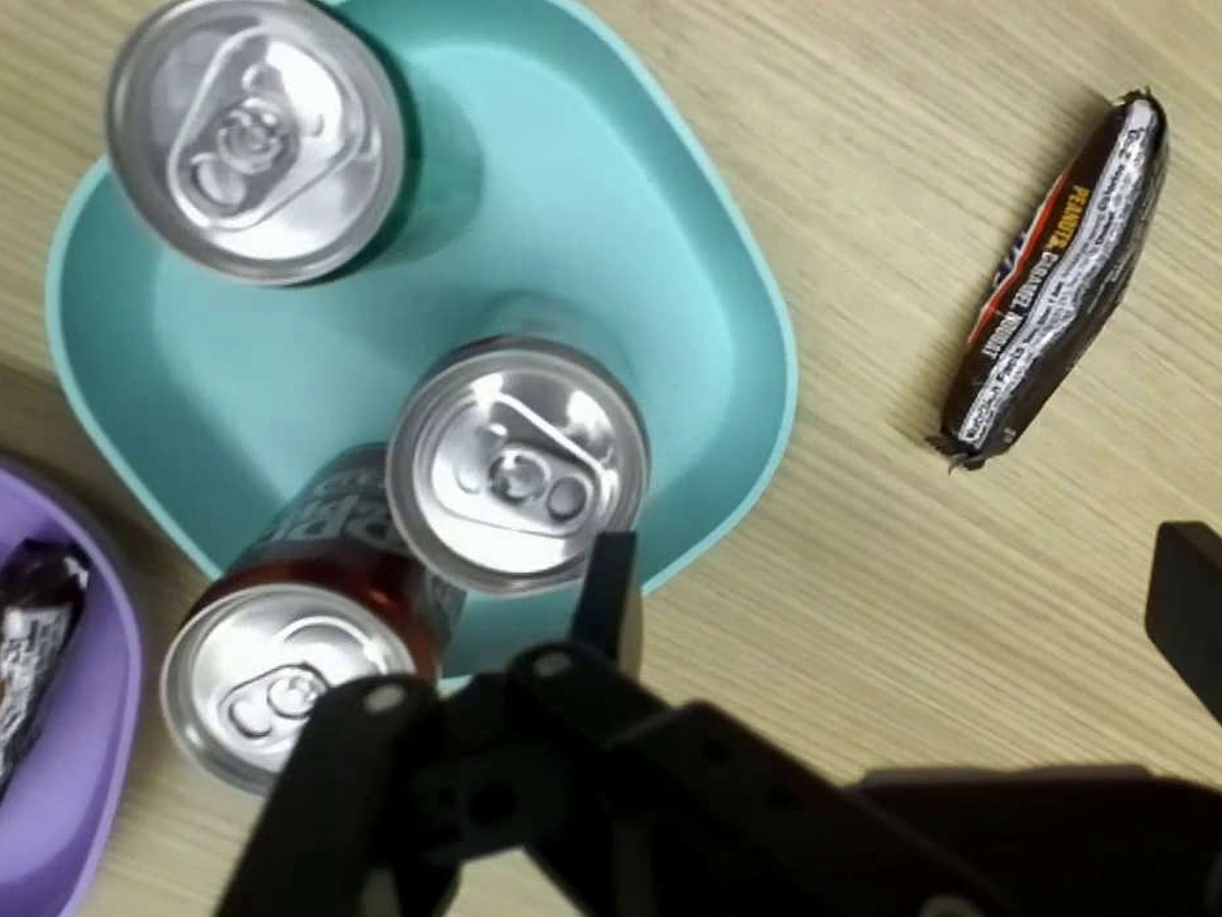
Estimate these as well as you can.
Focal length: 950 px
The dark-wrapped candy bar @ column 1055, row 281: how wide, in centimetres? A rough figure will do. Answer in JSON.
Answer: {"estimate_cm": 4}
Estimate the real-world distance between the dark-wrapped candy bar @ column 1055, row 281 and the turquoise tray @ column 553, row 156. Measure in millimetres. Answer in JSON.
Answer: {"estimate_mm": 156}
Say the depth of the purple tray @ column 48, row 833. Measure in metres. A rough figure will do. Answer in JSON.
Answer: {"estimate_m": 0.31}
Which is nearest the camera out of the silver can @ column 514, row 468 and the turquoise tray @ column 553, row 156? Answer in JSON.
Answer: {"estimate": "silver can"}
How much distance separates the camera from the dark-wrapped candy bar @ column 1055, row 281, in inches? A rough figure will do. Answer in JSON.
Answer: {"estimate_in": 11}
